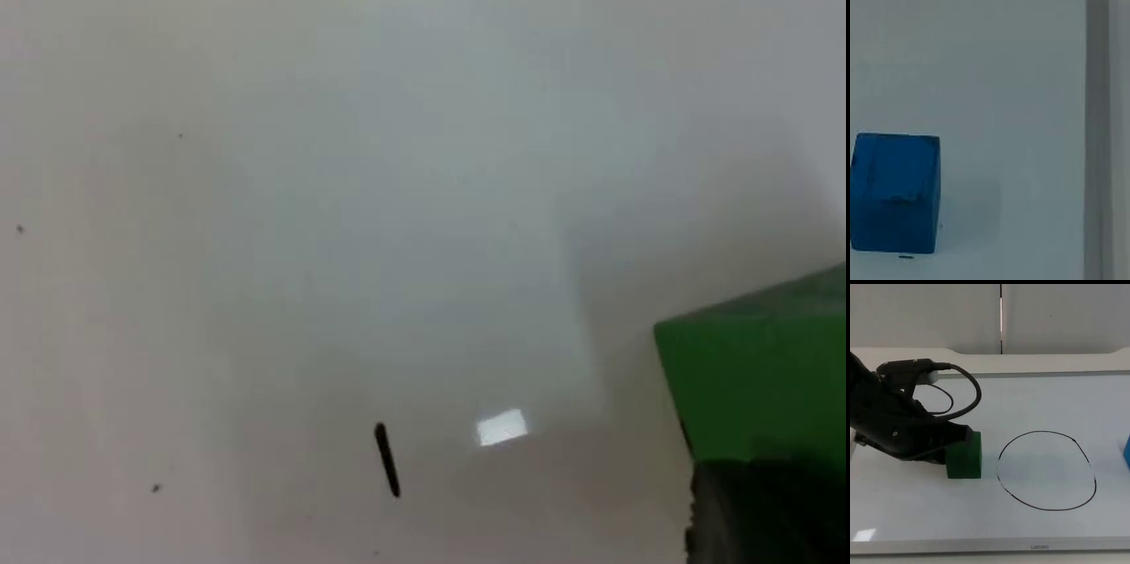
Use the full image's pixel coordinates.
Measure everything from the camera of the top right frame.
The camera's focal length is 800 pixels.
**Question:** How far is the whiteboard at x=1046, y=137 to the blue cube at x=893, y=192? Report lengths in inches. Leave out the unit.
**Answer:** 5.6

**Question:** What's the camera's distance to the point at x=1108, y=260? Report lengths in inches. Leave out the unit.
**Answer:** 18.6

**Question:** How far off is the blue cube at x=893, y=192 from whoever took this picture? Report lengths in inches. Leave out the unit.
**Answer:** 17.3

**Question:** Need depth of the point at x=1068, y=137 from the camera. Report lengths in inches. Leave out the unit.
**Answer:** 21.4

**Question:** Could you estimate how far the point at x=1091, y=33 is from the camera? Report lengths in inches. Leave out the unit.
**Answer:** 24.5

**Question:** Range to the whiteboard at x=1046, y=137? Report lengths in inches. Leave out the unit.
**Answer:** 21.4

**Question:** When you look at this picture and think about how far things are from the camera, which would you say is nearer, the point at x=987, y=250 or the point at x=853, y=41?
**Answer:** point at x=987, y=250

